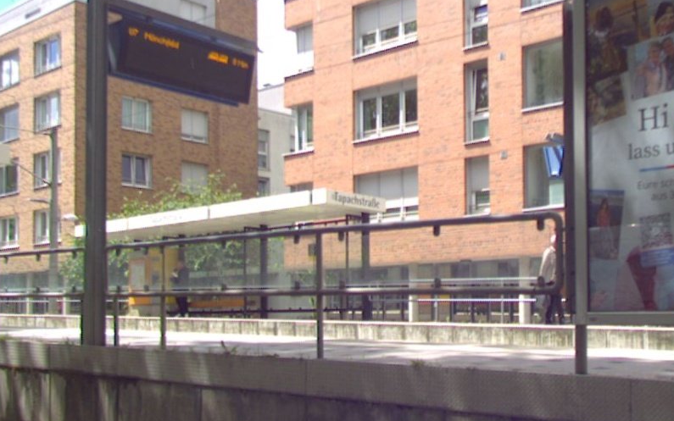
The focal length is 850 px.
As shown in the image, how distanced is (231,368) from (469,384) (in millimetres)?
2126

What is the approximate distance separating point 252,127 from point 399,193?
22882mm

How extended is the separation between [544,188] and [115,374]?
737 inches

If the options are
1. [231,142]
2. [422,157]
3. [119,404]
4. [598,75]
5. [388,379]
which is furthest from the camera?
[231,142]

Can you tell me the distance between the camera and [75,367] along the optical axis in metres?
7.88

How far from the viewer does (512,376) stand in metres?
4.64

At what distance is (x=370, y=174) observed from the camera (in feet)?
90.5

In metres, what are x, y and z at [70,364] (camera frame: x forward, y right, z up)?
(7.97, -2.47, -1.41)

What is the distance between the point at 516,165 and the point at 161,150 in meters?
24.9

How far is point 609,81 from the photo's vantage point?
14.8ft

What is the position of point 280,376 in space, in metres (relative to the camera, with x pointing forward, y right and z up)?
(5.90, -0.39, -1.14)

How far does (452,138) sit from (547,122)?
3198 millimetres

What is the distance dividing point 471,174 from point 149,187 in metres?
23.2

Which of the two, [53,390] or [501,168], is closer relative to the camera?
[53,390]

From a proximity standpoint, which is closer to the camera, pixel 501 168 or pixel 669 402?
pixel 669 402

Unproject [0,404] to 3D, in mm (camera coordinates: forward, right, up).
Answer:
(8855, -3471, -1966)

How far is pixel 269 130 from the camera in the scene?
5121 cm

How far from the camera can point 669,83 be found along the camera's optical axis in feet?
13.9

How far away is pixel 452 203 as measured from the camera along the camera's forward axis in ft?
82.5

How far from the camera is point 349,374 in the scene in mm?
5480

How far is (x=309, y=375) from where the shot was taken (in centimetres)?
569

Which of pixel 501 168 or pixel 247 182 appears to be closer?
pixel 501 168

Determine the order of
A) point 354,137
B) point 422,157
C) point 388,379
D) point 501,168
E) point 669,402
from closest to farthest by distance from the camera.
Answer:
point 669,402
point 388,379
point 501,168
point 422,157
point 354,137
